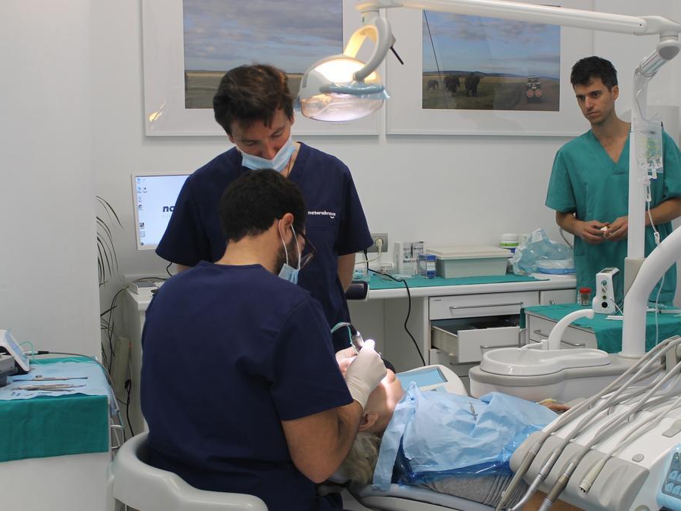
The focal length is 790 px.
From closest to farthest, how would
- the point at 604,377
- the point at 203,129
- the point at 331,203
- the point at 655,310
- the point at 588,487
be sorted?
the point at 588,487, the point at 604,377, the point at 331,203, the point at 655,310, the point at 203,129

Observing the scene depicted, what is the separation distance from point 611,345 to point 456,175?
162 centimetres

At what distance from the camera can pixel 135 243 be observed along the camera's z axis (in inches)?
144

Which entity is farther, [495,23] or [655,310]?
[495,23]

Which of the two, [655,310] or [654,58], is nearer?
[654,58]

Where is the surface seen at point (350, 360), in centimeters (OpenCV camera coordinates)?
(2, 23, 174)

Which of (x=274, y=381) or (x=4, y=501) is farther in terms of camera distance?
(x=4, y=501)

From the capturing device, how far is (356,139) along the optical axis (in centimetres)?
397

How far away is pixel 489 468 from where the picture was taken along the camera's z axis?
1550mm

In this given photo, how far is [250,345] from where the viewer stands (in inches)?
53.8

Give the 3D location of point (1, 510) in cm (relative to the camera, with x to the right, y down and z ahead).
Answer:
(-88, 66, 206)

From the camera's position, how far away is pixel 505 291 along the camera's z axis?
11.9 ft

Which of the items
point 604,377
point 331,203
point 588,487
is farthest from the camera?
point 331,203

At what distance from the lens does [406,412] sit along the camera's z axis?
169 cm

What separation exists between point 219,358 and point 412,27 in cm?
298

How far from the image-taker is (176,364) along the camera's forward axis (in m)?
1.42

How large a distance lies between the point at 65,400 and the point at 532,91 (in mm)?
3052

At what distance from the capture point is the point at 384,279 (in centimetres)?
370

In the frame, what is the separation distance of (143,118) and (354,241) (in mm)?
1763

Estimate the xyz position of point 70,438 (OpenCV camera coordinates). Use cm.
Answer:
(-70, 48, 208)

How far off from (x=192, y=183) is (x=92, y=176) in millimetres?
715

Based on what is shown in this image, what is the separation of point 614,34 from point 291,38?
184 centimetres

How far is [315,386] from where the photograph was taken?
1.37m
